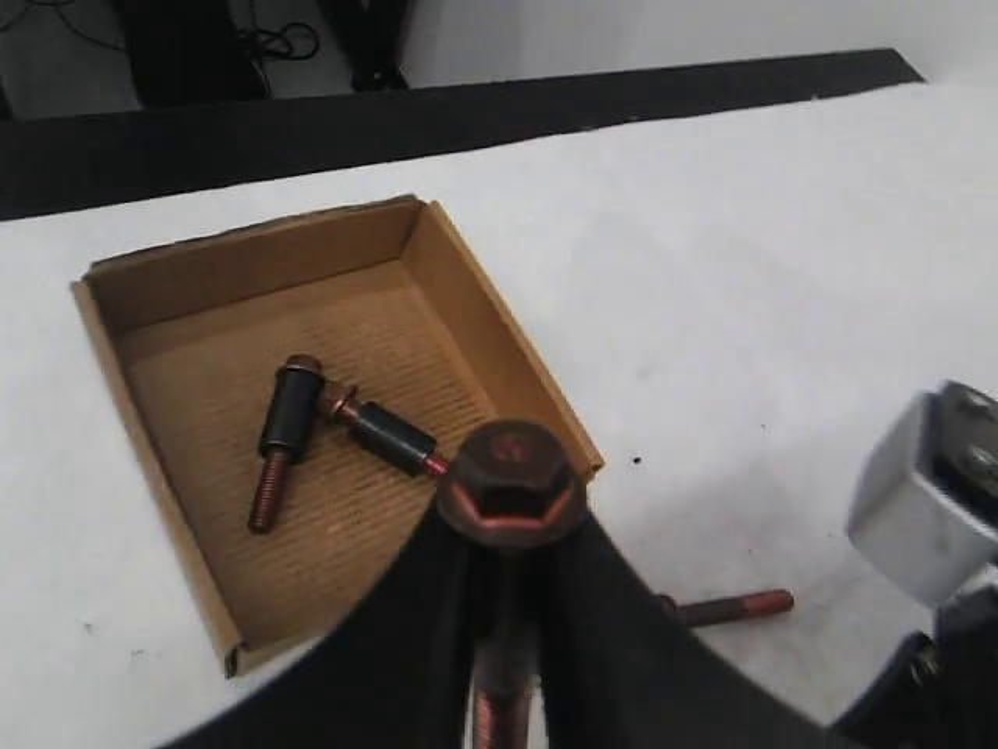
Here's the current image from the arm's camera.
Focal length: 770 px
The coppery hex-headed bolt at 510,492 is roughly 1.7 cm across.
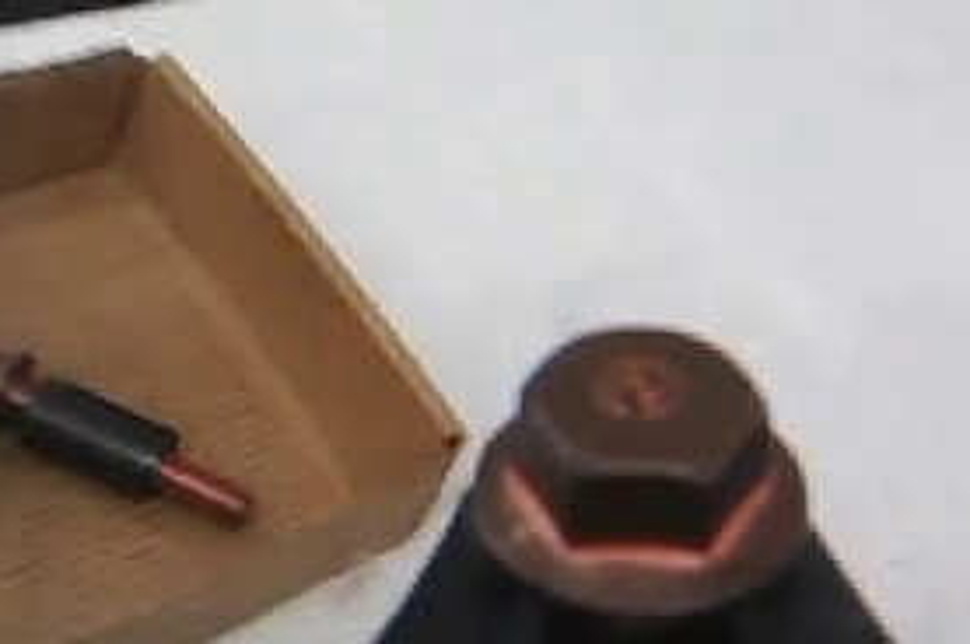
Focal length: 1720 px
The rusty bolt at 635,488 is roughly 1.8 cm across.
